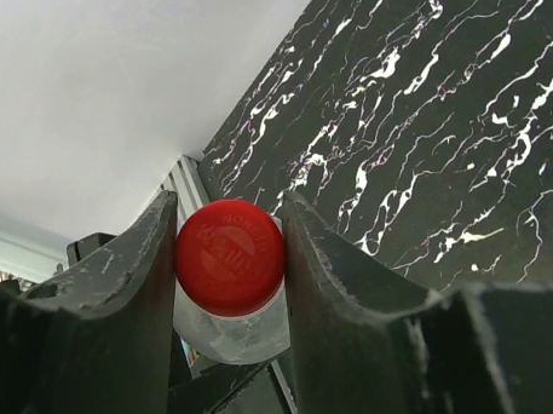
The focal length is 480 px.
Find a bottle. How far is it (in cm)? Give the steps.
Location: (247, 294)
Edge pixels: (177, 282), (282, 282)
Span in the image = 282 − 177 = 105 px
Actual span ≈ 2.7 cm
Distance from the camera = focal length × actual span ÷ span in the image = 480 × 2.7 ÷ 105 = 12.3 cm
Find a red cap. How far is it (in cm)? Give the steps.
Location: (230, 254)
Edge pixels: (229, 200), (229, 315)
Span in the image = 315 − 200 = 115 px
Actual span ≈ 3.0 cm
Distance from the camera = focal length × actual span ÷ span in the image = 480 × 3.0 ÷ 115 = 12.5 cm
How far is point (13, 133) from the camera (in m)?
0.761
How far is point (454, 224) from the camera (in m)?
0.413
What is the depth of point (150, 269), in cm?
9.3
